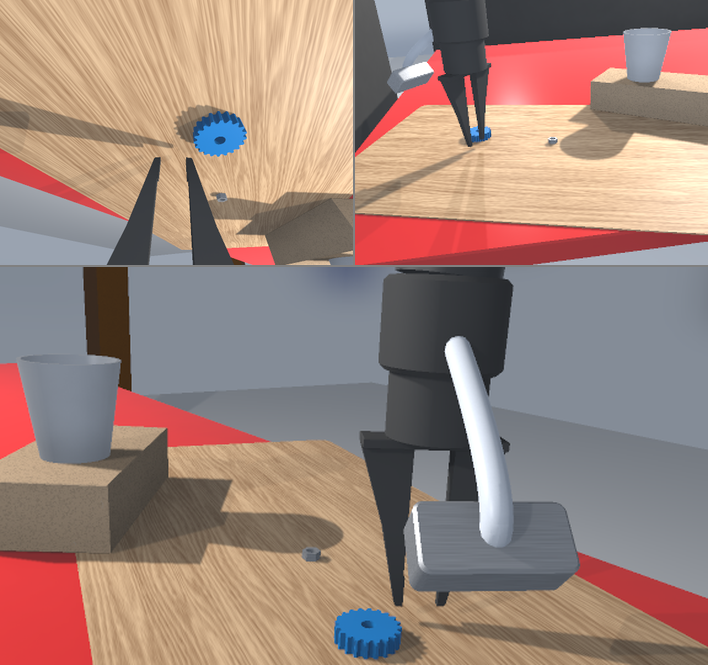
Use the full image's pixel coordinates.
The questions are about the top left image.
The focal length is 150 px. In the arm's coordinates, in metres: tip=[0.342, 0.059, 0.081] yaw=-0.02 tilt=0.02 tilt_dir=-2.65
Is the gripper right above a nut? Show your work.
Nut: at (222, 197)
Going straight down, the gripper lands at: (173, 149)
Gap right in the picture ≈ 0.067 m
Gap up in the picture ≈ -0.090 m
Picture right, in the arm's axes = (cos(yaw), sin(yaw)) = (cos(-0.02), sin(-0.02)) = (1.000, -0.020)
Picture up, in the arm's axes = (-sin(yaw), cos(yaw)) = (0.020, 1.000)
Move = gap right × picture right + gap up × picture up = 0.067 × (1.000, -0.020) + (-0.090) × (0.020, 1.000) = (0.065, -0.091) m
Goal = tip + move = (0.342, 0.059) + (0.065, -0.091) = (0.407, -0.032) m
Length of the move = √(0.065² + (-0.091)²) = 0.112 m
Lined up (within 0.02 m)? 0.112 ≥ 0.02, so no
